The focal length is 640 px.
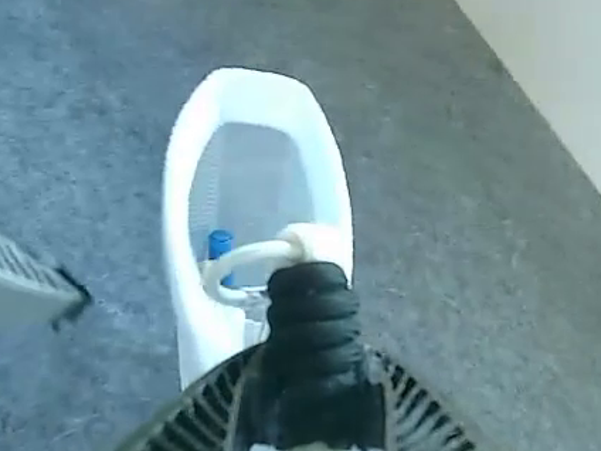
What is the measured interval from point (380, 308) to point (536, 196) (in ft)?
0.562

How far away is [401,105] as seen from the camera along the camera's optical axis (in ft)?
1.552

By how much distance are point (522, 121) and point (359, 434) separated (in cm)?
44.8

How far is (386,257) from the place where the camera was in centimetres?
41.5

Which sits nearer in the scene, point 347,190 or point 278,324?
point 278,324

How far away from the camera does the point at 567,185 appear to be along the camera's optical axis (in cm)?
49.7

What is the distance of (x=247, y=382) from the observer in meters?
0.114

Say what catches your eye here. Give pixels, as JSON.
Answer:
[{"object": "pouch", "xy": [330, 170]}]

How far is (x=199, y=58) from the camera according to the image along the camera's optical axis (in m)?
0.434

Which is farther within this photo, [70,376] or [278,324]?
[70,376]

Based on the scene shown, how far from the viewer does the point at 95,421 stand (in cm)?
32.5

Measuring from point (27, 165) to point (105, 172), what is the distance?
4.0cm

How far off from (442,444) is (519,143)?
442 millimetres

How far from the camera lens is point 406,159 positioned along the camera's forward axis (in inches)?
17.85

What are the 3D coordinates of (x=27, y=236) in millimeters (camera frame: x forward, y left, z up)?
(353, 144, -6)

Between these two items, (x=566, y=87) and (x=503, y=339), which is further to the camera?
(x=566, y=87)

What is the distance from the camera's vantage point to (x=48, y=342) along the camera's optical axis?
0.335 meters

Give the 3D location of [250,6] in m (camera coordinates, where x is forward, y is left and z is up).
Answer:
(0.466, 0.035, 0.156)
